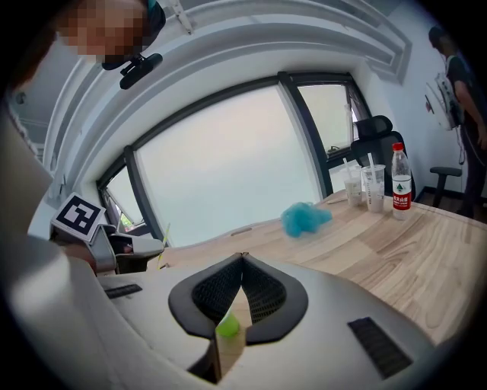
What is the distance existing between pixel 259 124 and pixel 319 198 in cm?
82.7

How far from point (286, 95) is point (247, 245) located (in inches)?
45.98

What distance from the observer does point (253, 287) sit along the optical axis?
85 mm

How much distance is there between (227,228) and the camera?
39.03 inches

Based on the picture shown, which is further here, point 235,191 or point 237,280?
point 235,191

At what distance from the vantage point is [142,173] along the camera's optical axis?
94.3 centimetres

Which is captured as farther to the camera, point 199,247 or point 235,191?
point 235,191

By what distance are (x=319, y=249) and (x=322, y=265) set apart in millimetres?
59

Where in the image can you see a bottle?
(402,186)

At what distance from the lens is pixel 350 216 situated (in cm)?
33.3

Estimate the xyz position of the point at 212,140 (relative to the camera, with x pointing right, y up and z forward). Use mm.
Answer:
(-265, 454, 882)

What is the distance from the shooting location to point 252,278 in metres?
0.09

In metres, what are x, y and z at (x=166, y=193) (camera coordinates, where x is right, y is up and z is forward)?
(-0.731, 0.022, 0.965)

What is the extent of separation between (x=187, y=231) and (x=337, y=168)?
5.013ft

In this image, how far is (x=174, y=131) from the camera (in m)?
0.87

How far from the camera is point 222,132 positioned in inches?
34.25

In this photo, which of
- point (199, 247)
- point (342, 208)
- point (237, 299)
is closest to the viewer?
point (237, 299)

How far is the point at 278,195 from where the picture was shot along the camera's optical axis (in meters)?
0.94
